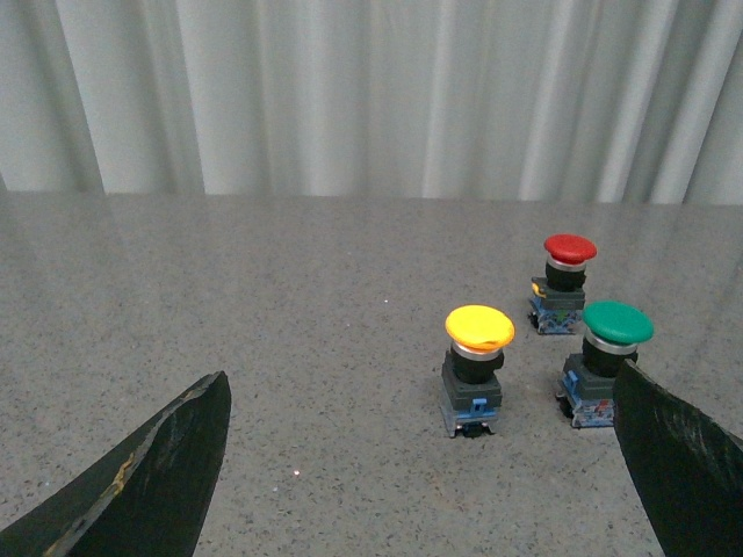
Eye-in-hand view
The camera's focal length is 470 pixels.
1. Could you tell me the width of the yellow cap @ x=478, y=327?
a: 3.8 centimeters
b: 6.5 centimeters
a: 3.8 centimeters
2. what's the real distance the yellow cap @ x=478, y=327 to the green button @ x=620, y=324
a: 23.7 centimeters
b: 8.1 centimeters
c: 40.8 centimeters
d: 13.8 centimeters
b: 8.1 centimeters
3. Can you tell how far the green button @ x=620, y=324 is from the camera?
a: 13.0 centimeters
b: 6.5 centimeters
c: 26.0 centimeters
c: 26.0 centimeters
